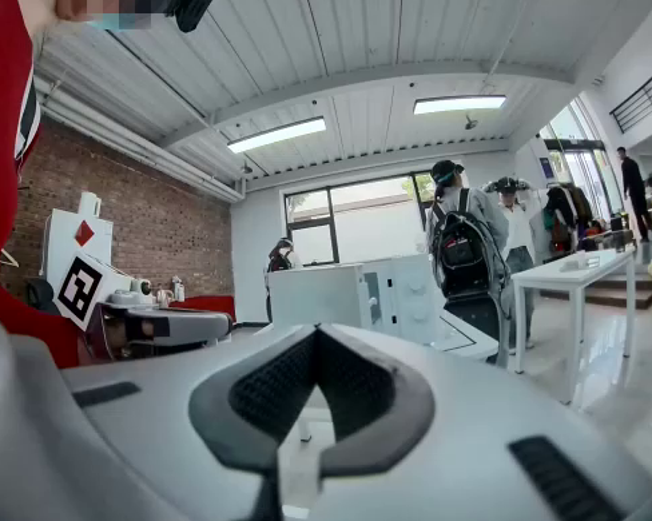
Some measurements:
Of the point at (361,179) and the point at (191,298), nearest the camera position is the point at (191,298).
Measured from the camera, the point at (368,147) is 10.0 feet away.
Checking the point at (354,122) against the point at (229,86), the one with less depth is the point at (229,86).
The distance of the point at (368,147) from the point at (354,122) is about 2.5 feet.
